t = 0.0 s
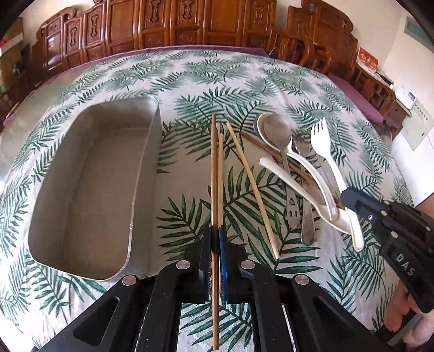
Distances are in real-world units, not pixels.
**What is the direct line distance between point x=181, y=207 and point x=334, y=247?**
Roughly 18.5 centimetres.

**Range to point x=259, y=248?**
Roughly 15.7 centimetres.

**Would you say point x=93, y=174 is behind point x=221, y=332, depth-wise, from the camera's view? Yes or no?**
Yes.

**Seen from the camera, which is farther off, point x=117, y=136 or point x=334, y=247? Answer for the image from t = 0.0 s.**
Point x=117, y=136.

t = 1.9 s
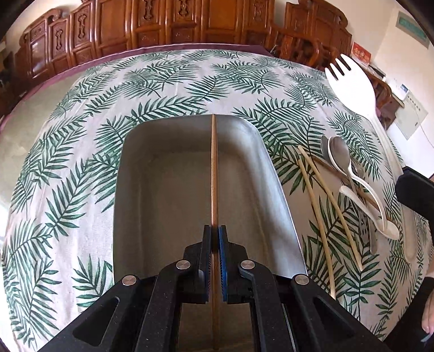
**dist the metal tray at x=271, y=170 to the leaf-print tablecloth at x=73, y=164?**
Roughly 24.4 centimetres.

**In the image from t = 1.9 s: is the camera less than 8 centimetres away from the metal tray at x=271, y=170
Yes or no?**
No.

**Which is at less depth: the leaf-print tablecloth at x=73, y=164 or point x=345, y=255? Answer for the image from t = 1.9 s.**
Point x=345, y=255.

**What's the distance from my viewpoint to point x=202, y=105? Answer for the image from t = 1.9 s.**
Roughly 26.1 centimetres.

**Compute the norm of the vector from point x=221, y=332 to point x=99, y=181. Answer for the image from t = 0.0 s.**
Roughly 21.3 centimetres.

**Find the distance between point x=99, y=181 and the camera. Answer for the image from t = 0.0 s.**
Roughly 18.0 centimetres.

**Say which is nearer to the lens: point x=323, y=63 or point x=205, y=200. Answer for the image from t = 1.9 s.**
Point x=205, y=200.

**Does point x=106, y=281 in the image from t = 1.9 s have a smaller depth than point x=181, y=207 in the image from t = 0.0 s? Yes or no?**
Yes.

